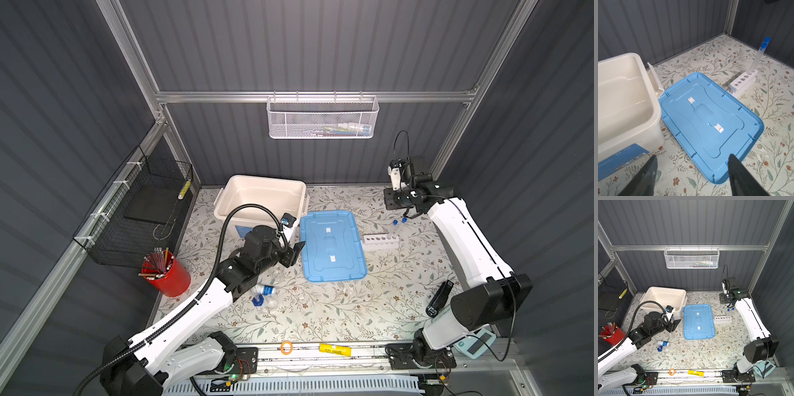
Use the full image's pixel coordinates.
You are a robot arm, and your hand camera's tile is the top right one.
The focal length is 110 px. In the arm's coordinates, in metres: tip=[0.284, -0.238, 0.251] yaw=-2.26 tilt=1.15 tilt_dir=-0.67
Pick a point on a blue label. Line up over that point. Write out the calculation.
Blue label: pixel (599, 170)
Where the gripper would land: (695, 182)
Error right in the image ≈ -0.200 m
Error up in the image ≈ 0.016 m
Image right, in the arm's axes = (cos(yaw), sin(yaw)) = (cos(-2.26), sin(-2.26)) = (-0.636, -0.772)
Image up, in the arm's axes = (-sin(yaw), cos(yaw)) = (0.772, -0.636)
Move = error right × image right + error up × image up = -0.200 × (-0.636, -0.772) + 0.016 × (0.772, -0.636) = (0.140, 0.144) m
Target = tip + move = (0.284, -0.238) + (0.140, 0.144) = (0.424, -0.094) m
Length of the move = √(0.140² + 0.144²) = 0.201 m
Lined up before the move (within 0.02 m)? 0.201 ≥ 0.02, so no
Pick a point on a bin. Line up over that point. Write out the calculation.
Bin: pixel (652, 95)
Where the gripper would land: (695, 182)
Error right in the image ≈ -0.081 m
Error up in the image ≈ 0.126 m
Image right, in the arm's axes = (cos(yaw), sin(yaw)) = (cos(-2.26), sin(-2.26)) = (-0.636, -0.772)
Image up, in the arm's axes = (-sin(yaw), cos(yaw)) = (0.772, -0.636)
Move = error right × image right + error up × image up = -0.081 × (-0.636, -0.772) + 0.126 × (0.772, -0.636) = (0.149, -0.018) m
Target = tip + move = (0.284, -0.238) + (0.149, -0.018) = (0.433, -0.256) m
Length of the move = √(0.149² + (-0.018)²) = 0.150 m
Lined up before the move (within 0.02 m)? 0.150 ≥ 0.02, so no
